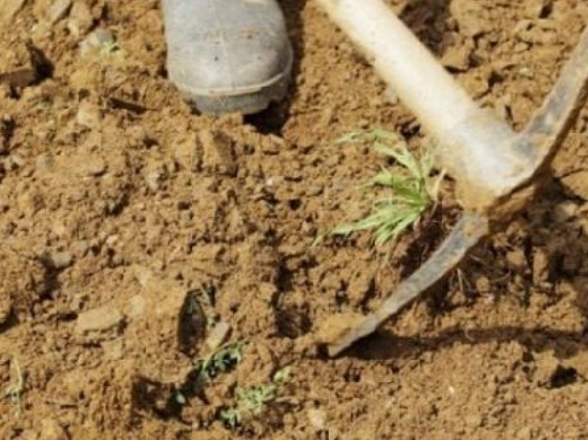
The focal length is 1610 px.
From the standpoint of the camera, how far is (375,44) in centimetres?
235

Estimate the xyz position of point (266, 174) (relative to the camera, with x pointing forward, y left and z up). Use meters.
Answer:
(2.79, 0.05, 0.08)

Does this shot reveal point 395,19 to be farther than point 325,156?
No

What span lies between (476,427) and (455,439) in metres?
0.04

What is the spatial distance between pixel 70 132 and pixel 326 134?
1.51 feet

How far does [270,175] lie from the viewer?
2.78 metres

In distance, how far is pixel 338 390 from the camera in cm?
252

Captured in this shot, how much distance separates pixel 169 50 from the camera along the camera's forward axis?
2.95 metres

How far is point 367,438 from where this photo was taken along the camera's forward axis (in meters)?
2.47

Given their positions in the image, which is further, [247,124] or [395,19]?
[247,124]

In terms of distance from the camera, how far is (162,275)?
256 centimetres

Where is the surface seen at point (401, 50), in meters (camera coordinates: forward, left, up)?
(2.33, -0.16, 0.25)

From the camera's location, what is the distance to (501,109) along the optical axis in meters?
2.90

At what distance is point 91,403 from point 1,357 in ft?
0.55

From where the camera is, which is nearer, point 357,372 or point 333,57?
point 357,372

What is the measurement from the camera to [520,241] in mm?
2715

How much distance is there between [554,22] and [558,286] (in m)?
0.65

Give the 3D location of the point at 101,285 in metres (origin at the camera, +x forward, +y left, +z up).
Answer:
(2.55, 0.30, -0.10)

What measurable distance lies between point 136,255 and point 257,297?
21 cm

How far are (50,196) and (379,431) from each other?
0.66 meters

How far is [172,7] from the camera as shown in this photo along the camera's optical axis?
297 cm
